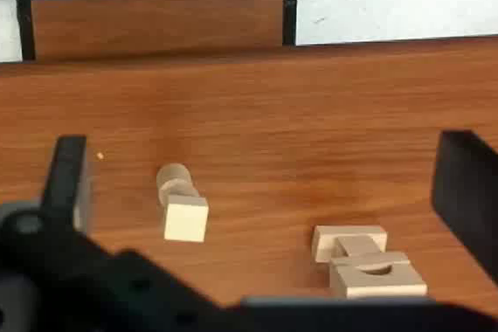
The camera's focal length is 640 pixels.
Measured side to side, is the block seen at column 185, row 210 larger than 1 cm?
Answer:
Yes
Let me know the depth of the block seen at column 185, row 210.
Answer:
Around 47.2 cm
